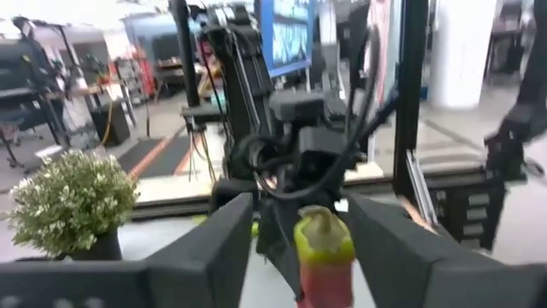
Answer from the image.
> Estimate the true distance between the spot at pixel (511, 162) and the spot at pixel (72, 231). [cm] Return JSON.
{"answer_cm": 84.5}
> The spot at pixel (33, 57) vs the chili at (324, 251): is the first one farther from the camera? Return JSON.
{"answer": true}
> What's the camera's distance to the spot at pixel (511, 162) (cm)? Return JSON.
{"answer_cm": 59.5}
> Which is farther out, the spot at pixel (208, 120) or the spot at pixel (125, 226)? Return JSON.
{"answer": "spot at pixel (208, 120)"}
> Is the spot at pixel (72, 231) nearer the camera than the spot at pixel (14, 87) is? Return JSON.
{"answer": true}
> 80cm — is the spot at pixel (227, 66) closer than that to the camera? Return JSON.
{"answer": true}
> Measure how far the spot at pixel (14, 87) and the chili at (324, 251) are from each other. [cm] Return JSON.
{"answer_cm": 426.2}
